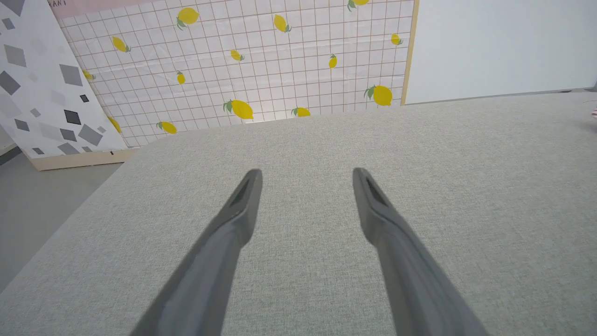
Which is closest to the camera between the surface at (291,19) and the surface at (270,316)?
Comparing the surface at (291,19) and the surface at (270,316), the smaller distance from the camera belongs to the surface at (270,316).
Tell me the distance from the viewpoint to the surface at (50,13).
Seen from the camera, the surface at (50,13) lies at a depth of 0.723 m.
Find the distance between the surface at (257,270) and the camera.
In this image, the depth of the surface at (257,270) is roughly 0.196 m.
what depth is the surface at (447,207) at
The surface at (447,207) is at a depth of 0.221 m.
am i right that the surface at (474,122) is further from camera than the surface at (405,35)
no
